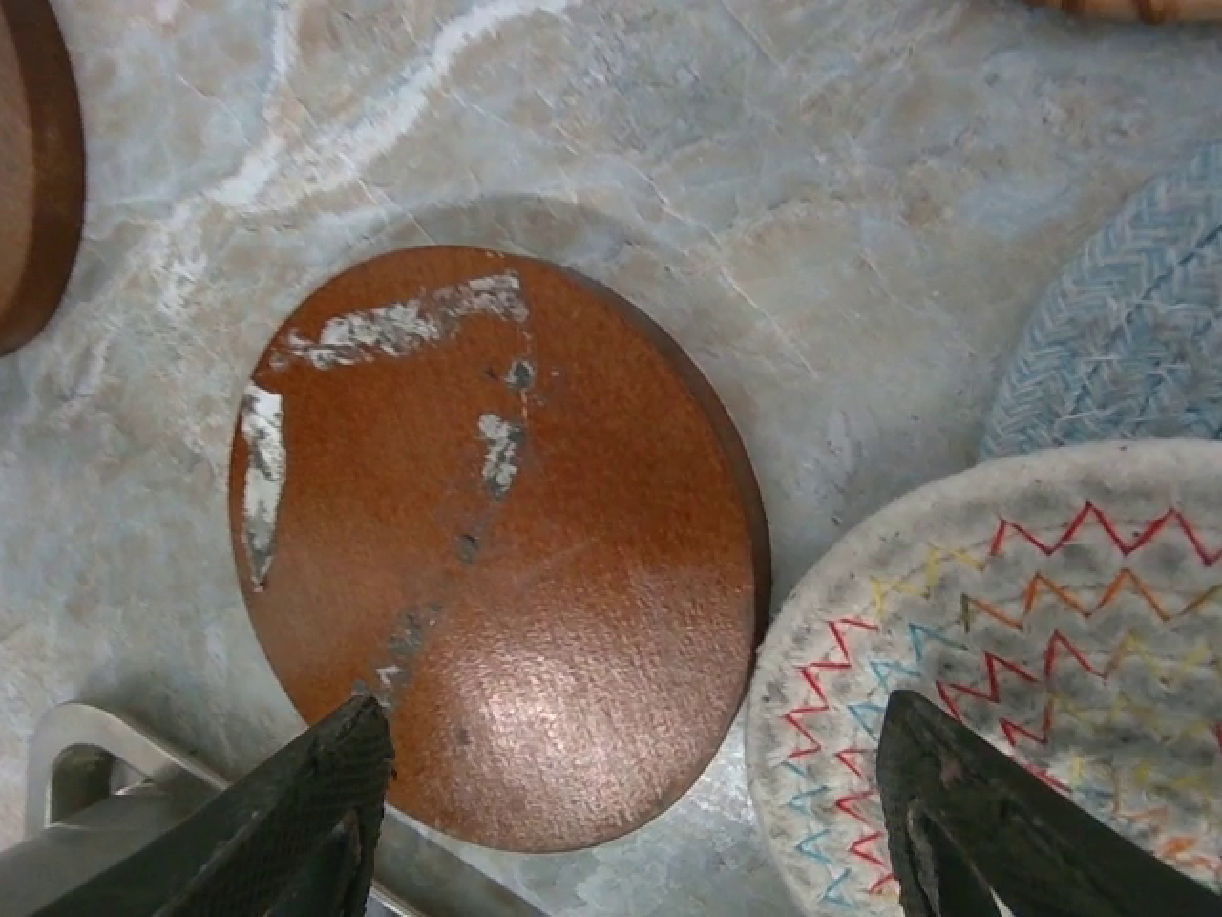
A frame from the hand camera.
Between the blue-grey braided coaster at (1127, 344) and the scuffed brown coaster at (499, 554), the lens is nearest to the blue-grey braided coaster.
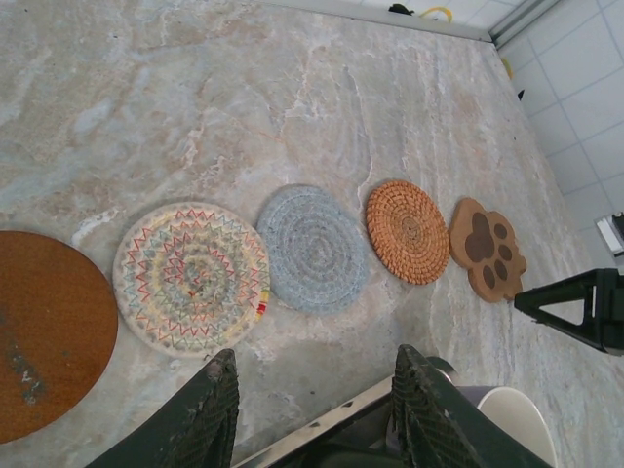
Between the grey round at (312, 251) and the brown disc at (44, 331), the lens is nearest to the brown disc.
